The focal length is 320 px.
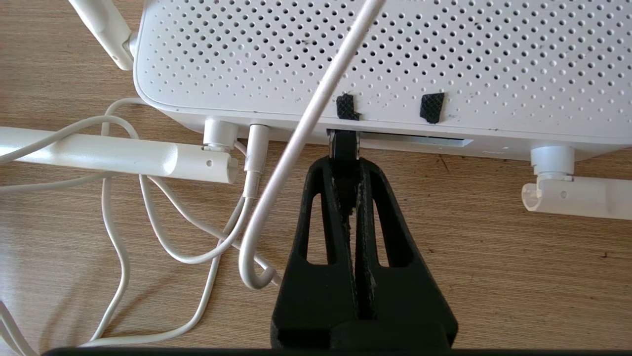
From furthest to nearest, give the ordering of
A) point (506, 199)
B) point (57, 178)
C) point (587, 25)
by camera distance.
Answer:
point (57, 178)
point (506, 199)
point (587, 25)

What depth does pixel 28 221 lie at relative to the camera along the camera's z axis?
0.186 metres

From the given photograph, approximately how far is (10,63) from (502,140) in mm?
282

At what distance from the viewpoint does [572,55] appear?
115 mm

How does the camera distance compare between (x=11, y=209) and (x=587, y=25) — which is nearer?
(x=587, y=25)

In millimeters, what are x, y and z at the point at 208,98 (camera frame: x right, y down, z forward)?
(-42, -33, 124)

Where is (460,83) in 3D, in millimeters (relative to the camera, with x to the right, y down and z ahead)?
(53, -37, 118)

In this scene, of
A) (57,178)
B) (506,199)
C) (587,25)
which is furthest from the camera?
(57,178)

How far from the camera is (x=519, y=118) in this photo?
0.377ft

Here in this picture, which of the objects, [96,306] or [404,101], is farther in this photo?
[96,306]

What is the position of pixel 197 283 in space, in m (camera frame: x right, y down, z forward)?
(-0.063, 0.053, 0.168)

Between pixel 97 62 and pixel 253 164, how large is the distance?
0.137m

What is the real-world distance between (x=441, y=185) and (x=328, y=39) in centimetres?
8.4

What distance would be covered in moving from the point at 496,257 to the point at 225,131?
5.21 inches

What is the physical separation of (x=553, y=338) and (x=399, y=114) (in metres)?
0.119

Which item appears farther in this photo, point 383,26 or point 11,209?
point 11,209

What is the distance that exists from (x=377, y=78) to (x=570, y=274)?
12.1 centimetres

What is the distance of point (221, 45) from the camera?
126 mm

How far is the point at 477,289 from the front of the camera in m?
0.144

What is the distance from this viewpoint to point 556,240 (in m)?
0.143

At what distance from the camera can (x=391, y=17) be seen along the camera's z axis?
0.122 metres

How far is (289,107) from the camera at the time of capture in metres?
0.122

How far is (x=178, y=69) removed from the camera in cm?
12.6
